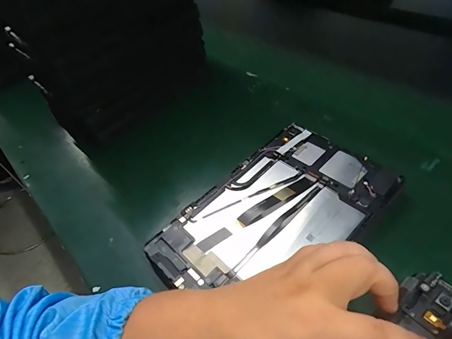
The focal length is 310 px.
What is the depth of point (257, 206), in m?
0.315
